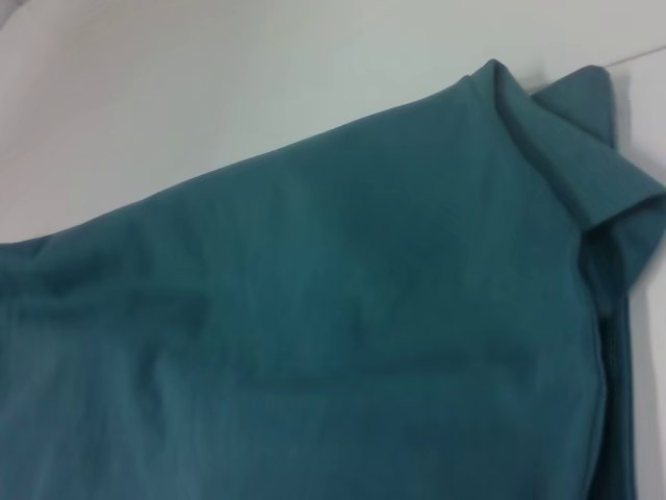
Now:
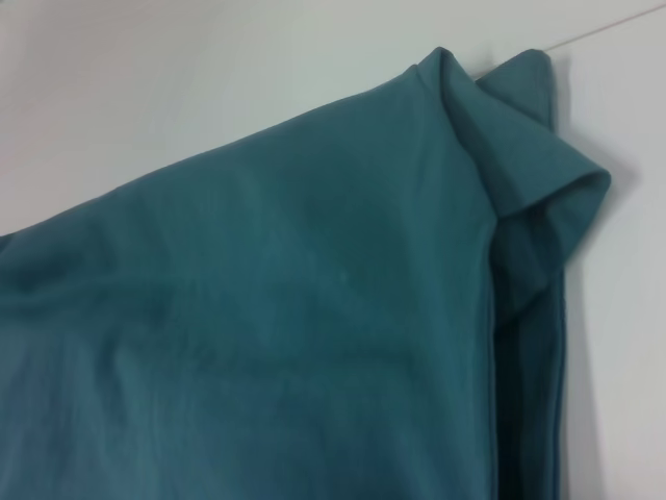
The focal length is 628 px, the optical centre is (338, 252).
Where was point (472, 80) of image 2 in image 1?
[528, 94]
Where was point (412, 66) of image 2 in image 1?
[465, 77]
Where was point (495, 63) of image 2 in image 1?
[550, 77]
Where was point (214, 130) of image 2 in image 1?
[253, 138]
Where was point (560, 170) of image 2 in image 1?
[624, 191]
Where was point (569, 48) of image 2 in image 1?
[629, 66]
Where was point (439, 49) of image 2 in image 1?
[493, 62]
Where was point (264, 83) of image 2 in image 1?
[305, 92]
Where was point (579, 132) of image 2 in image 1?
[641, 152]
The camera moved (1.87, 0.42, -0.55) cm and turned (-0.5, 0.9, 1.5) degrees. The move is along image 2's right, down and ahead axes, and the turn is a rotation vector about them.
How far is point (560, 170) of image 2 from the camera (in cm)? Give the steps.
Same point in image 1: (624, 191)
Lens distortion: small
With the camera's turn undone = (624, 191) rotated by (0.5, -0.9, -1.5) degrees = (611, 179)
Shift in x = 611 − 560 = 51 px
Pixels from centre = 611 − 338 = 273 px
Depth = (focal length × move right − pixels from centre × move ahead) / shift = (628 × 1.87 − 273 × (-0.55)) / 51 = (1174.36 − (-150.15)) / 51 = 1324.51 / 51 = 26.0 cm
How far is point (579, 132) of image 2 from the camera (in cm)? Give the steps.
Same point in image 1: (641, 152)
Lens distortion: small
With the camera's turn undone = (641, 152) rotated by (0.5, -0.9, -1.5) degrees = (627, 139)
Shift in x = 627 − 579 = 48 px
Pixels from centre = 627 − 338 = 289 px
Depth = (focal length × move right − pixels from centre × move ahead) / shift = (628 × 1.87 − 289 × (-0.55)) / 48 = (1174.36 − (-158.95)) / 48 = 1333.31 / 48 = 27.8 cm
